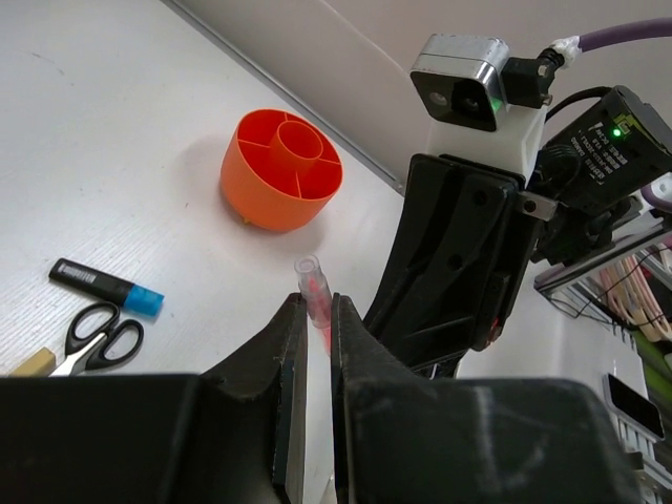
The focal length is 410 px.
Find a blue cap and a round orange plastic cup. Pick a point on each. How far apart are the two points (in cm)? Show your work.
Blue cap: pixel (145, 301), depth: about 41.7 cm
Round orange plastic cup: pixel (280, 167), depth: about 50.3 cm
Offset in the image plane: about 20.0 cm
Depth offset = 50.3 - 41.7 = 8.6 cm
Straight-line distance = sqrt(offset in the image plane^2 + depth offset^2) = sqrt(20.0^2 + 8.6^2) = 21.8 cm
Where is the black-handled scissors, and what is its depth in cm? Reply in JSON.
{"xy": [85, 351], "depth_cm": 37.6}
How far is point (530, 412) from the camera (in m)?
0.03
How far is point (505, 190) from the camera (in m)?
0.19
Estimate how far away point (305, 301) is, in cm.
13.5
